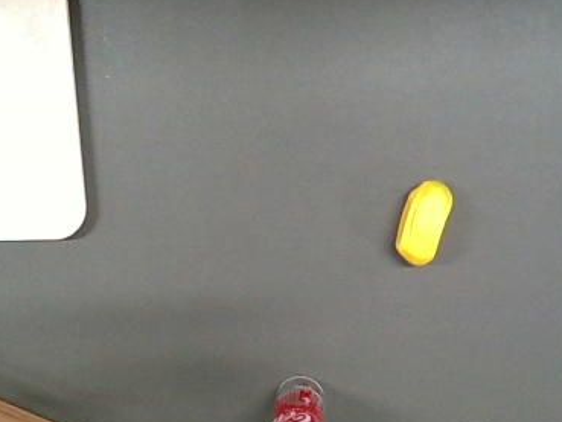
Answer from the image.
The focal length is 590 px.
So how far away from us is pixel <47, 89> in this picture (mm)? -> 604 millimeters
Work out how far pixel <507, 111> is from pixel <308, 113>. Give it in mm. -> 198 millimeters
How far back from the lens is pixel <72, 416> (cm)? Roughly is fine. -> 66 centimeters
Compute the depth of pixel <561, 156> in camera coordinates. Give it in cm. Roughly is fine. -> 57 centimeters
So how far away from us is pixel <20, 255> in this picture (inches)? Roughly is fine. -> 25 inches
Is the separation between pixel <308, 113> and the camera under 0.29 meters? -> No
